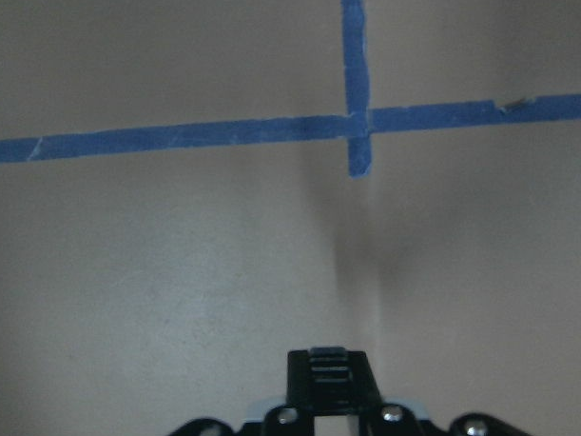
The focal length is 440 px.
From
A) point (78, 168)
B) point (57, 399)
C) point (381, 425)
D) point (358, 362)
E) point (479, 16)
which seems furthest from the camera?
point (57, 399)

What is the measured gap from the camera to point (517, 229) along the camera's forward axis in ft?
0.621

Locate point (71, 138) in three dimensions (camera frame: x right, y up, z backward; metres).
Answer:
(-0.095, 0.034, -0.192)

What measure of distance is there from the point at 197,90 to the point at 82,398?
0.160m

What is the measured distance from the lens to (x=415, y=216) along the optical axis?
191 millimetres

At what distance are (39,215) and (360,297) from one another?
0.150 metres

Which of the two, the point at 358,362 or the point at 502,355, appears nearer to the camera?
the point at 358,362

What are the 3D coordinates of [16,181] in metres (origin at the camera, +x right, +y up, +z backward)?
(-0.122, 0.016, -0.198)

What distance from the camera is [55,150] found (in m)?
0.194

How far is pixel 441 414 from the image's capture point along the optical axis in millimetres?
209

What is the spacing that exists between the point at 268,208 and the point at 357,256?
45 millimetres

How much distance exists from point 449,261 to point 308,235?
0.206ft

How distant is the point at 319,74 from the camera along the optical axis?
7.12 inches

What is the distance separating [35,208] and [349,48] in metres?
0.154

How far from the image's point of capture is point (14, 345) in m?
0.215

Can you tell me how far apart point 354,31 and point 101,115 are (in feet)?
0.365

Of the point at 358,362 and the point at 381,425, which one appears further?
the point at 358,362

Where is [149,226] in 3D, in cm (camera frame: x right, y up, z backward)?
(-6.3, -0.4, -19.8)

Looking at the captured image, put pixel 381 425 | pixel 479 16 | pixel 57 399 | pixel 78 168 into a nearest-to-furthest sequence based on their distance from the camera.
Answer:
pixel 381 425 → pixel 479 16 → pixel 78 168 → pixel 57 399

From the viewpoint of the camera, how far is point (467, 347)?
20.2cm

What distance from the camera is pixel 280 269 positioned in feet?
0.653

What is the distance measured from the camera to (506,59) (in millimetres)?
176

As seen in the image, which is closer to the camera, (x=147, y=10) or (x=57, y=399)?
(x=147, y=10)
